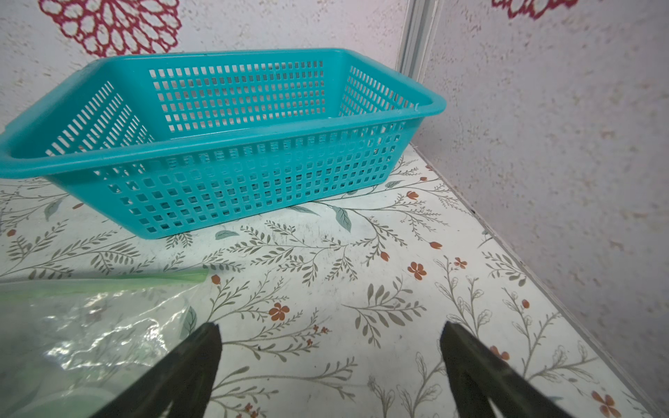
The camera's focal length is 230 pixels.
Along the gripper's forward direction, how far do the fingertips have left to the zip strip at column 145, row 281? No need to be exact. About 8 cm, forward only.
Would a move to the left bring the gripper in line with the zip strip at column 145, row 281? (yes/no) Yes.
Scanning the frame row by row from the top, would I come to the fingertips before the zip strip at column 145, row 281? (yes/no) No.
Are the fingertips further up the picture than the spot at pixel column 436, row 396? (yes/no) Yes.
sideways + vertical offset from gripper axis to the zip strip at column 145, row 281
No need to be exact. Move 16 cm left and 5 cm down.
